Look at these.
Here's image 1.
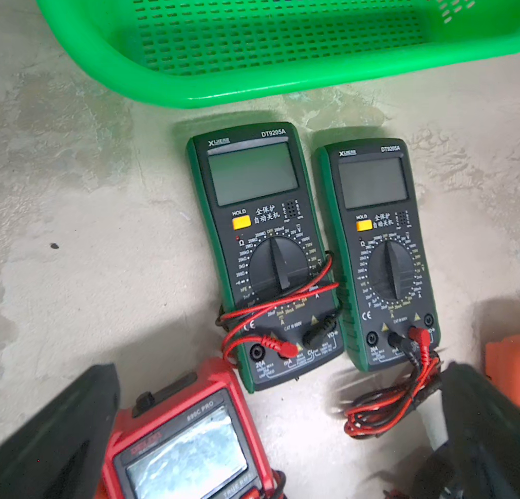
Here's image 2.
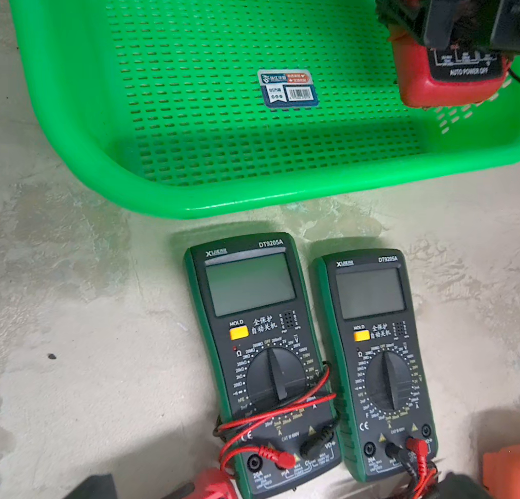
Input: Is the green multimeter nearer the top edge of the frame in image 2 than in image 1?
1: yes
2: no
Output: 2: no
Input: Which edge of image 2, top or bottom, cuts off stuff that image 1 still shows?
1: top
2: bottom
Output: 2: bottom
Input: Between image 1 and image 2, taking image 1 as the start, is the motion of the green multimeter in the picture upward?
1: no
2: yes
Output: 1: no
